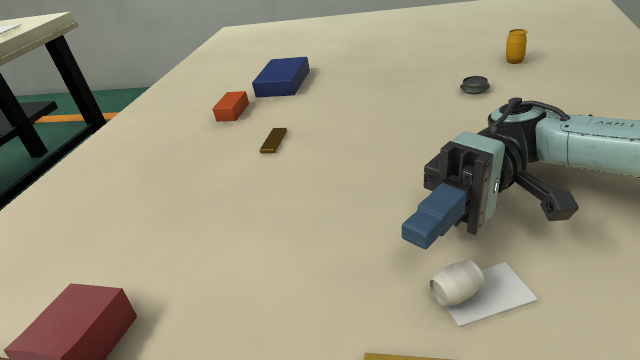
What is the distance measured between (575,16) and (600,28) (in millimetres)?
98

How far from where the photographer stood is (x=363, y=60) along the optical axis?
1028 millimetres

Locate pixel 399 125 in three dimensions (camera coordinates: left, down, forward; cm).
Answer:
(-13.5, -9.3, 75.8)

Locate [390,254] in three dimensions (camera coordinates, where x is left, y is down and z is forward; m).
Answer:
(-0.082, 0.087, 0.519)

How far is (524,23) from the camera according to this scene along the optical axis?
1049 mm

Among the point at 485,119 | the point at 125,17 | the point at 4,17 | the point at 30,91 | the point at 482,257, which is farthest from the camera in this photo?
the point at 30,91

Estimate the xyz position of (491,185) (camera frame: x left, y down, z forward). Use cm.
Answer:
(-18.0, 0.6, 46.7)

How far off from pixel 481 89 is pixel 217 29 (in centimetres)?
257.8

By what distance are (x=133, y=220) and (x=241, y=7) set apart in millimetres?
2530

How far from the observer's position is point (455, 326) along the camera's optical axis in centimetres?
42.8

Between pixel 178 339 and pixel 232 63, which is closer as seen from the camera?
pixel 178 339

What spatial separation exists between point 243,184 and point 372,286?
11.49 inches

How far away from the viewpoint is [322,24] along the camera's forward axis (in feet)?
4.315

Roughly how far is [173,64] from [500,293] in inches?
127.16

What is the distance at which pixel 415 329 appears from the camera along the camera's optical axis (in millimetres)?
433

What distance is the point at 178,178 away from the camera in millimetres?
738

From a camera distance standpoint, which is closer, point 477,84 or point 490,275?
point 490,275

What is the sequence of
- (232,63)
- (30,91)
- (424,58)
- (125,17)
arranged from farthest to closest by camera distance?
(30,91) → (125,17) → (232,63) → (424,58)

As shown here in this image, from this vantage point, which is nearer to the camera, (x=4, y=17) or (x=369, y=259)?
(x=369, y=259)

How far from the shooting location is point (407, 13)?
1.264 metres

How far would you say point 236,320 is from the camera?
0.478 meters

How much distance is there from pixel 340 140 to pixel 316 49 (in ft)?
1.570

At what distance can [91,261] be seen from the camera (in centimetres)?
60.0
